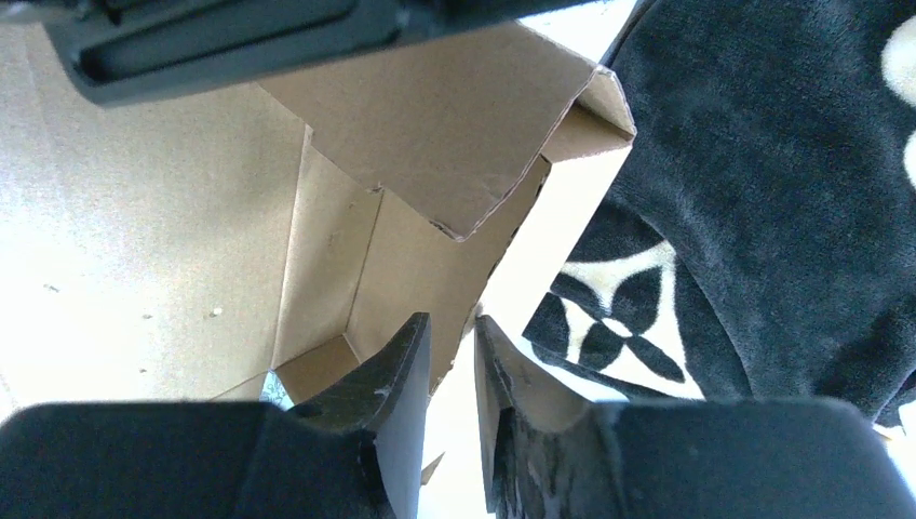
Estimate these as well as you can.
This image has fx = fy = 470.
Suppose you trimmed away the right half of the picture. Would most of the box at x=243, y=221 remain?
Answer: Yes
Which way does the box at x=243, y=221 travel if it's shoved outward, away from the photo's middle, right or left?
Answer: Left
